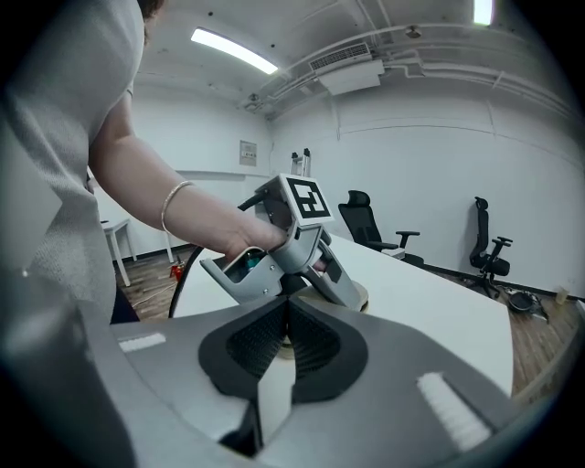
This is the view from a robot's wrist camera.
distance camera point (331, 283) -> 5.4in
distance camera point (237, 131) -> 93.4in
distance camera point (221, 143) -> 87.5in
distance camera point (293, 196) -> 5.4in
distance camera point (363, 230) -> 49.3in
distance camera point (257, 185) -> 120.2in
